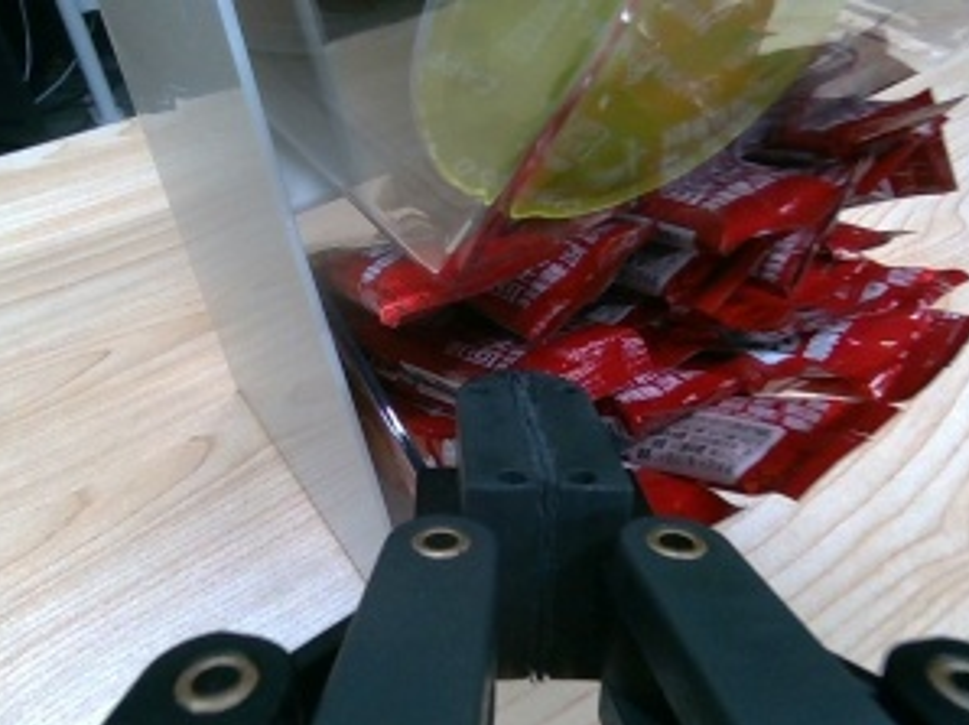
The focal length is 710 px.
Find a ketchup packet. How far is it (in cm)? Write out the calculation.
Location: (752, 447)
Endpoints: (632, 447), (853, 447)
Span in the image = 853 - 632 = 221 px
Real span ≈ 3.4 cm
Distance from the camera = focal length · real span / span in the image = 710 · 3.4 / 221 = 10.9 cm
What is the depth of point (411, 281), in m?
0.100
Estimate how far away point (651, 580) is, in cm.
6.7
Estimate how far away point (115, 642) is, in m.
0.196
